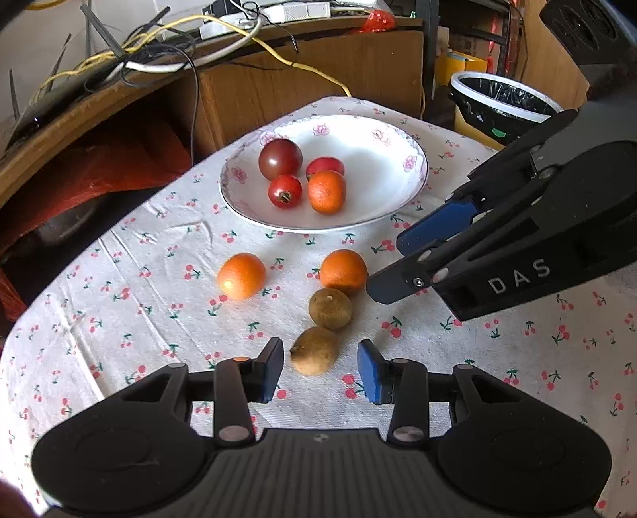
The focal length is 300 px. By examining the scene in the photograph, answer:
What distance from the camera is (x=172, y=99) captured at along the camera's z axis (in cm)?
37.3

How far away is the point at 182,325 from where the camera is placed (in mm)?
194

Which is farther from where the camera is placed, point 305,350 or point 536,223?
point 305,350

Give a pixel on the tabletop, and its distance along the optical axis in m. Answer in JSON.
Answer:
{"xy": [120, 319], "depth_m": 0.196}

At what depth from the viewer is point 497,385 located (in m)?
0.075

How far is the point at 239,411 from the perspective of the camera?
0.068 metres

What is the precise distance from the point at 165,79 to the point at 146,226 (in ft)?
0.503

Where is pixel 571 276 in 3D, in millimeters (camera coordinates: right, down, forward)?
(70, 0, 61)

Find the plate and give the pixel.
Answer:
[398, 199]

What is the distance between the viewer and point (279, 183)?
231 mm

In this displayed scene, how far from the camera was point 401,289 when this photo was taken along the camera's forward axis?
0.486 ft

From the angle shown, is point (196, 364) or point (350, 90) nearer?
point (196, 364)

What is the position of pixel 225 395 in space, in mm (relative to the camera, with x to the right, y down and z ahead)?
(-27, 34, 78)

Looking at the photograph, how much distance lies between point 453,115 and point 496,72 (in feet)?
1.482

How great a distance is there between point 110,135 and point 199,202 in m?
0.233

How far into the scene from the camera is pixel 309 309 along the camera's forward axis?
178 millimetres

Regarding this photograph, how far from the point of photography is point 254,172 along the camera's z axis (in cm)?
27.3

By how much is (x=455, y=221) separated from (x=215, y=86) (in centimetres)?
30.2

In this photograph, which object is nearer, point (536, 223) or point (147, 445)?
point (147, 445)
